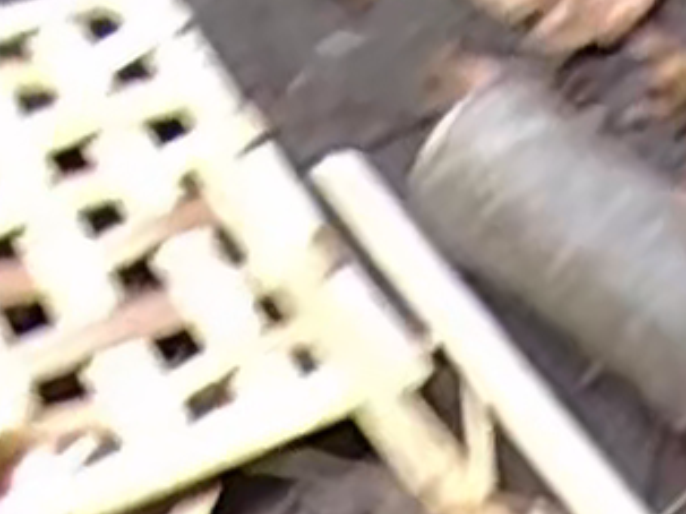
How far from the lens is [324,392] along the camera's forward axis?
76.1 centimetres

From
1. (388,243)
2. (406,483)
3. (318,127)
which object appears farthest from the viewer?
(318,127)

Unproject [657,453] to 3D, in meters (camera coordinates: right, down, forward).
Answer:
(0.133, 0.084, 0.757)

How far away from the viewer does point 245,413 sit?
0.759 m

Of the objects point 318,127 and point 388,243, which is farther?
point 318,127

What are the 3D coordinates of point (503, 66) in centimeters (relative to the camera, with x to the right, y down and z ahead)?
(8.2, -9.7, 92.5)

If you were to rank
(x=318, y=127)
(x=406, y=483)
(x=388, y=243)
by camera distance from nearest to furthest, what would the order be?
(x=406, y=483) < (x=388, y=243) < (x=318, y=127)

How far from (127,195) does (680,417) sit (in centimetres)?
28.7

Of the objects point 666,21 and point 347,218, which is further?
point 666,21

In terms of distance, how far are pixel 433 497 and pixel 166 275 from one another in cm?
18.1

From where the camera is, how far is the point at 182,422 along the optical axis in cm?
76.0

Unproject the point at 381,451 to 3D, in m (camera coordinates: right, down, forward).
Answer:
(0.016, 0.080, 0.742)

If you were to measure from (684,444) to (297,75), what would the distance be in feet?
1.142

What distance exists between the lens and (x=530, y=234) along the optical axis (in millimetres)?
773

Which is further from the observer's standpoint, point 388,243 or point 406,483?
point 388,243

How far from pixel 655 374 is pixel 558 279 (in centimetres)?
6.1

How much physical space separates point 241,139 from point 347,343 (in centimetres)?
13.9

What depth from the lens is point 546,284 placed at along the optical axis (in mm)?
778

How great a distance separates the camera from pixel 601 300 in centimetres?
75.3

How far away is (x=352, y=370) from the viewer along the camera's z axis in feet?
2.519

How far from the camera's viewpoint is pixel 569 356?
78.1 cm

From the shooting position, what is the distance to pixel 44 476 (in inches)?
29.16

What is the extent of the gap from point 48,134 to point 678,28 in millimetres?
334
